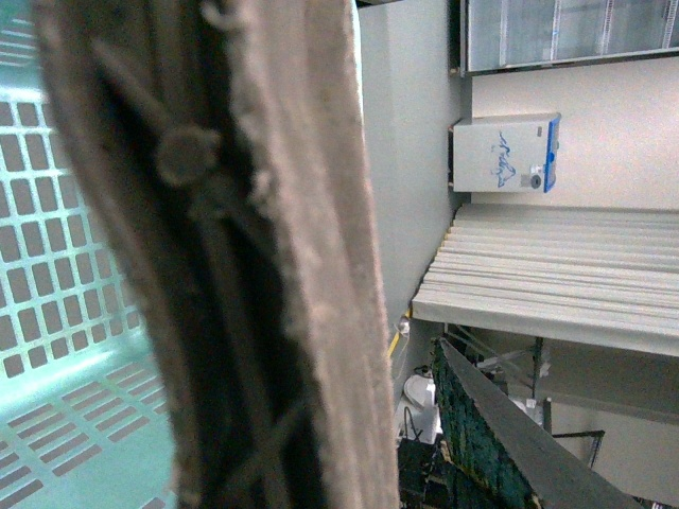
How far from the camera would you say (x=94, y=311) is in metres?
0.307

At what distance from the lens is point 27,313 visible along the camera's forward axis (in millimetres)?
273

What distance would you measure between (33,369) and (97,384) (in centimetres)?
4.1

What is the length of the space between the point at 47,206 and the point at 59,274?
47mm

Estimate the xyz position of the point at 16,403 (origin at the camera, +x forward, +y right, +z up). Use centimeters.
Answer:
(26.6, -20.4, -9.1)

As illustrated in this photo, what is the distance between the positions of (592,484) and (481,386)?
23mm

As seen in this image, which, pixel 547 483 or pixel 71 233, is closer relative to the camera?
pixel 547 483

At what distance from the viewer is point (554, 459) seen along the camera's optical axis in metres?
0.063

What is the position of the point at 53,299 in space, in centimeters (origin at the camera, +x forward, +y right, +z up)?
(28.5, -19.3, -2.7)

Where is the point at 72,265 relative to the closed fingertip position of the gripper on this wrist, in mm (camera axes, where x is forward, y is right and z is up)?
(190, -195, 14)

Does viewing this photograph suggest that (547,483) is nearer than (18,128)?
Yes

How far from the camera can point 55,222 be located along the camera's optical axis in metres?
0.280

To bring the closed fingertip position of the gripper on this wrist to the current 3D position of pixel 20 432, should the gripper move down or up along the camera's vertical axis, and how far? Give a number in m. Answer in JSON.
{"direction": "down", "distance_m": 0.089}

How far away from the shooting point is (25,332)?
0.895ft

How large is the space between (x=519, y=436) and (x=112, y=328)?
1.049 ft

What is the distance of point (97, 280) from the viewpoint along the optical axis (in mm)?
307

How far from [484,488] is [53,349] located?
0.306 m

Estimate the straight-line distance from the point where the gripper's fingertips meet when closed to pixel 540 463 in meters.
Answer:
0.046

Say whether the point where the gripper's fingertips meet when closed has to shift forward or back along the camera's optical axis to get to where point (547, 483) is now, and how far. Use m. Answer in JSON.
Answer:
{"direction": "back", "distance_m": 0.043}

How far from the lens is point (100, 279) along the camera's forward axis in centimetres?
30.9

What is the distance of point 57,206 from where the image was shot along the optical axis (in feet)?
0.916

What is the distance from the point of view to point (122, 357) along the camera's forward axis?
0.317 metres

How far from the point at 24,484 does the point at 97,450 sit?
40 millimetres

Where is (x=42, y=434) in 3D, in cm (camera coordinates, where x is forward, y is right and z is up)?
(26.9, -18.9, -11.2)

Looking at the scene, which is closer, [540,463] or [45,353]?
[540,463]
